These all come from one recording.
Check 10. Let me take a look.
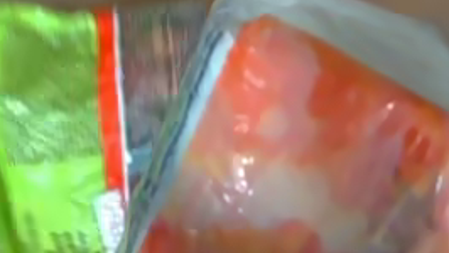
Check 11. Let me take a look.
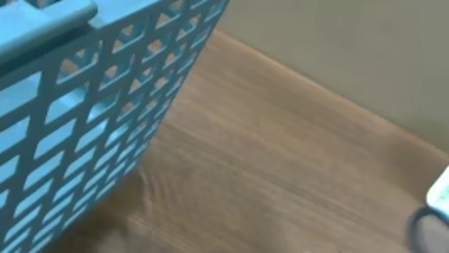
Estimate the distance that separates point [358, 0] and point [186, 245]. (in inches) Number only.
15.3
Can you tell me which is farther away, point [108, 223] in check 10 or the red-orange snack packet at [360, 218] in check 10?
point [108, 223] in check 10
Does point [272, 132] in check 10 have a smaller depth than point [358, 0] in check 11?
Yes.
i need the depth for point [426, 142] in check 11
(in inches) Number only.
29.4
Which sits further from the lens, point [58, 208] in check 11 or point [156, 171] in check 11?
point [156, 171] in check 11
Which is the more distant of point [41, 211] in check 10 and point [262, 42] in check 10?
point [41, 211] in check 10
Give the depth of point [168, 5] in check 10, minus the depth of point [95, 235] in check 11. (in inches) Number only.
-8.6
